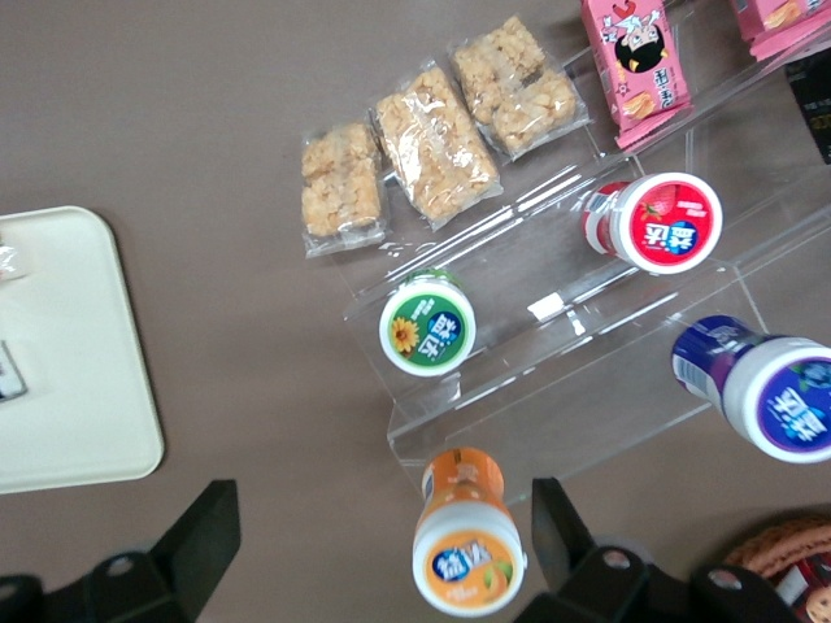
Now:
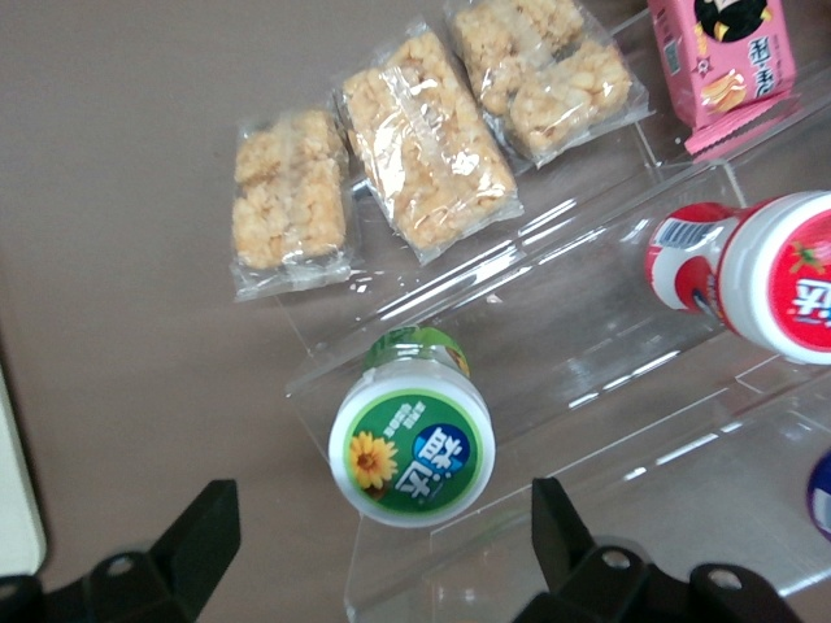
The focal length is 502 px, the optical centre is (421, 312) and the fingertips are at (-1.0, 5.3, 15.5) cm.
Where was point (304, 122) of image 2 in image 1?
[349, 132]
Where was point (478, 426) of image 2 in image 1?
[465, 313]
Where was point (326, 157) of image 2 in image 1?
[365, 157]
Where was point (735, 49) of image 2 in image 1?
[644, 77]
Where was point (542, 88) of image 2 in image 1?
[514, 106]
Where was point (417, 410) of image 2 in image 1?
[430, 304]
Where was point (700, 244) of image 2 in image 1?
[605, 208]
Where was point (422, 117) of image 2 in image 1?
[432, 127]
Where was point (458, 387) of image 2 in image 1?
[455, 291]
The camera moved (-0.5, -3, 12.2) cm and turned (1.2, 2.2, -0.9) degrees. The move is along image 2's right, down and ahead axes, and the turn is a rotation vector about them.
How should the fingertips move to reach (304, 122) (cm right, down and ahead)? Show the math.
Same point in image 1: (349, 132)
Lens distortion: small
Without the rotation = (349, 132) rotated by (-1.2, -2.2, 0.9) degrees = (333, 141)
Disparity in x = 333 - 304 = 29 px
Pixels from centre = 333 - 421 = -88 px
Depth = (focal length × move right - pixels from centre × move ahead) / disparity = (502 × (-0.5) - (-88) × 12.2) / 29 = (-251 - (-1073.6)) / 29 = 822.6 / 29 = 28.4 cm
Right of the camera = (x - centre x) × depth / focal length = (304 - 421) × 28.4 / 502 = -6.6 cm
Down from the camera = (y - centre y) × depth / focal length = (122 - 312) × 28.4 / 502 = -10.7 cm
Offset = (right, down, depth) - fingertips = (-6.6, -10.7, 28.4) - (-1.0, 5.3, 15.5) = (-5.6, -16.0, 12.9) cm
Would closing now pinch that exact spot? no
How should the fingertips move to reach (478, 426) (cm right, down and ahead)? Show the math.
Same point in image 1: (465, 313)
Lens distortion: small
Without the rotation = (465, 313) rotated by (-1.2, -2.2, 0.9) degrees = (446, 324)
Disparity in y = 324 - 426 = -102 px
Pixels from centre = 324 - 312 = 12 px
Depth = (focal length × move down - pixels from centre × move ahead) / disparity = (502 × (-3) - 12 × 12.2) / (-102) = (-1506 - 146.4) / (-102) = -1652.4 / (-102) = 16.2 cm
Right of the camera = (x - centre x) × depth / focal length = (478 - 421) × 16.2 / 502 = 1.8 cm
Down from the camera = (y - centre y) × depth / focal length = (426 - 312) × 16.2 / 502 = 3.7 cm
Offset = (right, down, depth) - fingertips = (1.8, 3.7, 16.2) - (-1.0, 5.3, 15.5) = (2.8, -1.6, 0.7) cm
Would closing now pinch that exact spot? maybe
